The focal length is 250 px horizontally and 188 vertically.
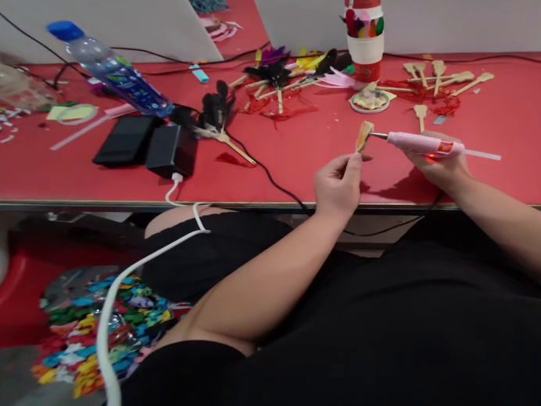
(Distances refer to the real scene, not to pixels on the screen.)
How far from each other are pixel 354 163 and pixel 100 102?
0.74 metres

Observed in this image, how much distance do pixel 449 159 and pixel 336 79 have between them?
428 millimetres

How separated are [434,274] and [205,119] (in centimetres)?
61.1

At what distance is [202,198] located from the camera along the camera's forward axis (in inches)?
21.19

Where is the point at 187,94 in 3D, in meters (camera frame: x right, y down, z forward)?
(-0.180, -0.345, 0.742)

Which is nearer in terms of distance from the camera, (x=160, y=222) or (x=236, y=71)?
(x=160, y=222)

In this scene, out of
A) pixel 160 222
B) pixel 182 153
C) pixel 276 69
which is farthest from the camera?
pixel 276 69

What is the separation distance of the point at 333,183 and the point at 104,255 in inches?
48.98

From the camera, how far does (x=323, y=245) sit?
35.8 cm

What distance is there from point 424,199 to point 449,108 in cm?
30.2

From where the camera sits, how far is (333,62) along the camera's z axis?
606mm

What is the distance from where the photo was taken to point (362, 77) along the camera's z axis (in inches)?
21.97

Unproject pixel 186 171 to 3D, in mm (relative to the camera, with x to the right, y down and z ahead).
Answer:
(-141, -77, 567)

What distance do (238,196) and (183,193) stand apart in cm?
10.7

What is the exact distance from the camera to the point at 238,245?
1.405ft

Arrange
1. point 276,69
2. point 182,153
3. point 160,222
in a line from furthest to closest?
point 276,69
point 182,153
point 160,222

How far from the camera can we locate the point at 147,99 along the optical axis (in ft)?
2.20

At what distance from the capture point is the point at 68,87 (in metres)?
0.90

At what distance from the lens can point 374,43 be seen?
0.48 m

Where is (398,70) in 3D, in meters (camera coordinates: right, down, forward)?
(0.301, -0.435, 0.566)

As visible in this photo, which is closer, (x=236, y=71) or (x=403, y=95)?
(x=403, y=95)

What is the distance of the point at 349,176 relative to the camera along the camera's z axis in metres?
0.35
